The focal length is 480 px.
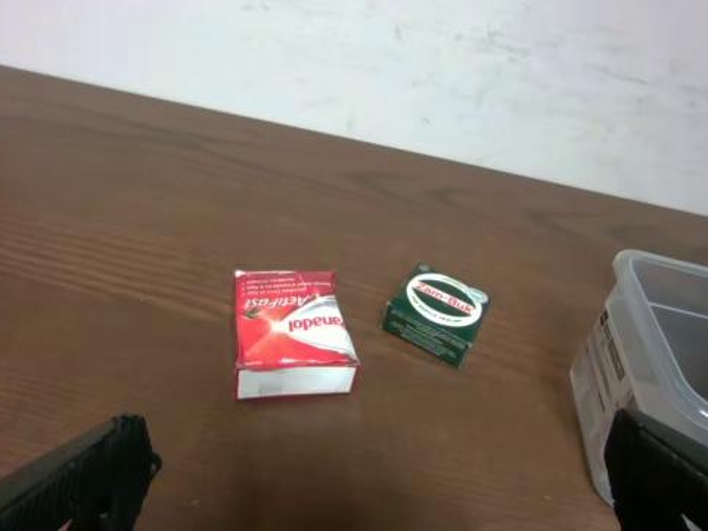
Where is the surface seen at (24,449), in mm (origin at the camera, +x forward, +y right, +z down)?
(238, -162, 90)

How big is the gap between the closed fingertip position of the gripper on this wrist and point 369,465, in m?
0.182

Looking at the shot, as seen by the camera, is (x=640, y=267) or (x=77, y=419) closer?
(x=77, y=419)

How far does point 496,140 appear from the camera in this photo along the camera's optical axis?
0.578m

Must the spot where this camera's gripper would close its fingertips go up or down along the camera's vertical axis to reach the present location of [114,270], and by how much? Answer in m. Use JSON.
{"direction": "up", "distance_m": 0.030}

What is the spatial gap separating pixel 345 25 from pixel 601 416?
1.505ft

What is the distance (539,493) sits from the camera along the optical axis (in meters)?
0.262

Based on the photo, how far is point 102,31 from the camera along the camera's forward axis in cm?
56.3

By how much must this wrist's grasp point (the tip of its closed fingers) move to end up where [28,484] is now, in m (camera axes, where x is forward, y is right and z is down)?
(-0.029, -0.046, -0.004)

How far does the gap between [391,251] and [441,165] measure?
206 mm

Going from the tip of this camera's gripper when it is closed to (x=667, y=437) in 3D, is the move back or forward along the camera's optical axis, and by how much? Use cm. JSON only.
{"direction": "back", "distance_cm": 1.8}

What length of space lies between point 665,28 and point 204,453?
580 millimetres

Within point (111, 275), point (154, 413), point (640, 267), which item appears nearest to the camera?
point (154, 413)

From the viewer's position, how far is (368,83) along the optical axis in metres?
0.558

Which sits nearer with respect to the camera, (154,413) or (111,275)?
(154,413)

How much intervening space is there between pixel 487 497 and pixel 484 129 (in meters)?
0.437

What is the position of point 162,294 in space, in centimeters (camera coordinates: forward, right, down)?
(33.7, -13.3, 2.0)

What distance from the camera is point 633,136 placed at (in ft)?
1.816

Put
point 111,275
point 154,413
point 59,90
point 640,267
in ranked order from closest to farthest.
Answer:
point 154,413
point 640,267
point 111,275
point 59,90

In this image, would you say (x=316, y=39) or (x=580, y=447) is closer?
(x=580, y=447)

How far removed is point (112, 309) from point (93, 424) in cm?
8.8

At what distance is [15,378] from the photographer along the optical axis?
268mm

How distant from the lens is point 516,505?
0.255 m

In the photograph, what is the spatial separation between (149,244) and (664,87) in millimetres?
554

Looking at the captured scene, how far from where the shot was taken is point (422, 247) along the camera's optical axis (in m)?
0.438

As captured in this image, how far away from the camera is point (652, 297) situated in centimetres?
30.4

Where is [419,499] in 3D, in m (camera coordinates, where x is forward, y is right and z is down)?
(0.250, 0.035, 0.123)
